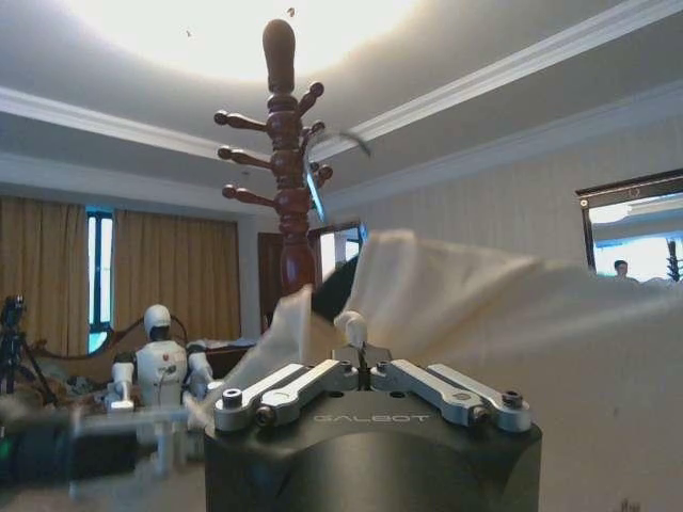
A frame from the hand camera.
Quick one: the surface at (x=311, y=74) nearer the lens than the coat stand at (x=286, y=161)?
nope

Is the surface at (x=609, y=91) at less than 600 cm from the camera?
yep

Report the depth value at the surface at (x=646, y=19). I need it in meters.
2.192 m

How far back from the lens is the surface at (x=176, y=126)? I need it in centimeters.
347.7 cm

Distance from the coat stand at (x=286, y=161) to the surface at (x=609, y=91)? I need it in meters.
2.979 m

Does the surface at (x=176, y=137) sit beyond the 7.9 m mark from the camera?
nope

